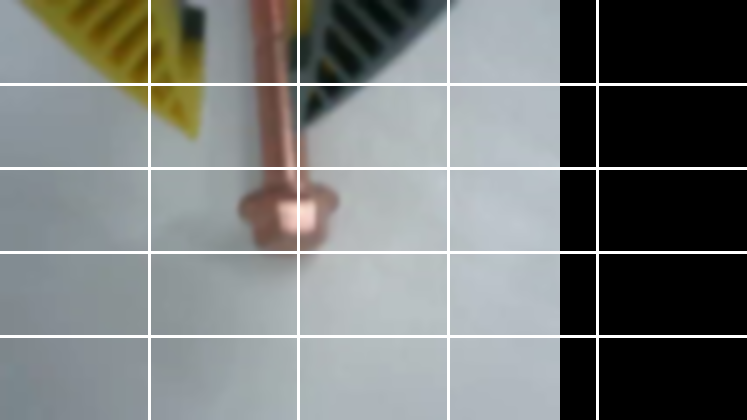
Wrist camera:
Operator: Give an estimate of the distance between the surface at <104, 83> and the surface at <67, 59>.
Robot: 2.0 centimetres
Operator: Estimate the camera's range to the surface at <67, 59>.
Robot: 19.2 centimetres
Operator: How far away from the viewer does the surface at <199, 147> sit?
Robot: 19.6 centimetres
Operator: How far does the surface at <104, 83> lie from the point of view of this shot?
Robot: 19.4 centimetres
